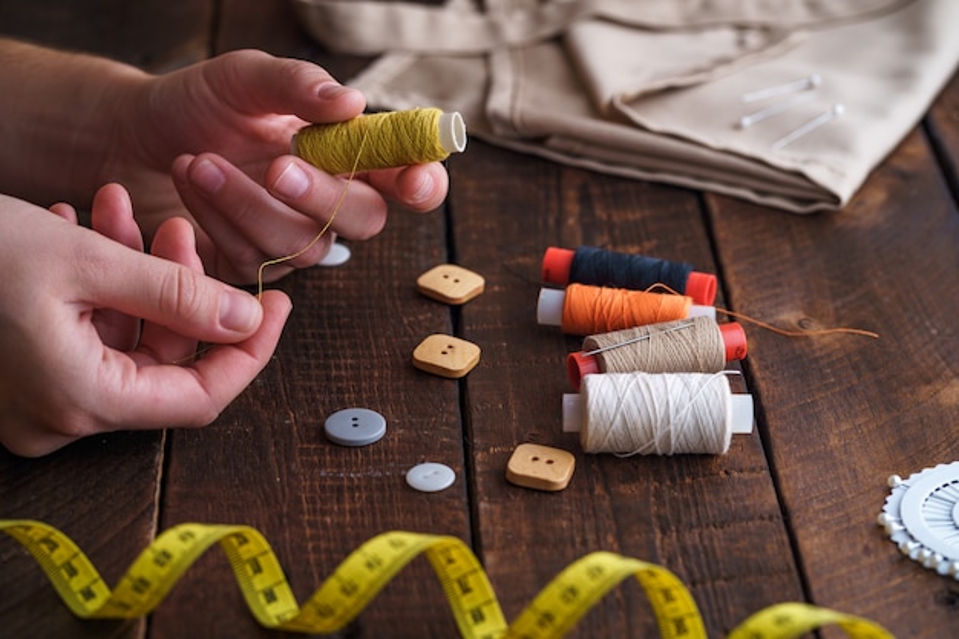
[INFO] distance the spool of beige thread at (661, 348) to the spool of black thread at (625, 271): 6 centimetres
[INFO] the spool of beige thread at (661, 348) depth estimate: 70 centimetres
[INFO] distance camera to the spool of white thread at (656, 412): 66 centimetres
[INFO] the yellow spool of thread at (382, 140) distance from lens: 70 centimetres
